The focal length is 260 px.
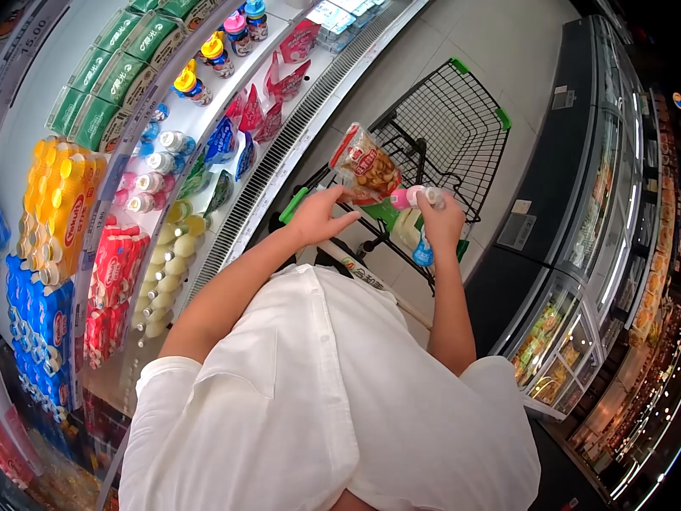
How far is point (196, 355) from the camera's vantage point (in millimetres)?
317

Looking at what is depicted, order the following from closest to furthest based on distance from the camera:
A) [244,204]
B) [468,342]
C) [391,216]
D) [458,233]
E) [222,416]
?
[222,416] < [468,342] < [458,233] < [391,216] < [244,204]

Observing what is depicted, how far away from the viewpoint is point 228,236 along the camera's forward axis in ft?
3.29

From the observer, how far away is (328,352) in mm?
284

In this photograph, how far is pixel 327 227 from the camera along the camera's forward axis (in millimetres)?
509

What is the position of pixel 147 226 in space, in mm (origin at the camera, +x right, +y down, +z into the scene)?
(-546, -89, 598)

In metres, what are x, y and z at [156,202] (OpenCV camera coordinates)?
(-0.470, -0.145, 0.549)

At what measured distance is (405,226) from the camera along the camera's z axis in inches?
30.00

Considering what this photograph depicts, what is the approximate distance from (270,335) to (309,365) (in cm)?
6.8

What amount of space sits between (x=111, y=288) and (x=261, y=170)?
69.1 centimetres

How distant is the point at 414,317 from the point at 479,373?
0.35 m

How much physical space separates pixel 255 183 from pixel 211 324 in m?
0.76

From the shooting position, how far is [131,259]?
1.768ft

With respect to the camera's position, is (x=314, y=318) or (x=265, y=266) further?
(x=265, y=266)

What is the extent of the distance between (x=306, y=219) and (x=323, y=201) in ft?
0.17

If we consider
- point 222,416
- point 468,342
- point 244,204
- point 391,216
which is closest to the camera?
point 222,416

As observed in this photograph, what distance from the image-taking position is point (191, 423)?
181 millimetres

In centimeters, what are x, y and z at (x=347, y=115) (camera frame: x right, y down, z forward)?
(6.0, -91.4, 155.2)

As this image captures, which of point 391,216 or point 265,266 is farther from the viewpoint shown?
point 391,216

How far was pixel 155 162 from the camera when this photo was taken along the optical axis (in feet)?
1.47

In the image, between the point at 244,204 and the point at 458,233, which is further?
the point at 244,204

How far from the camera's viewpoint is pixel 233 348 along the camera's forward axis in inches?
11.32

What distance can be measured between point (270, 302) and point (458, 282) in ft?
1.14
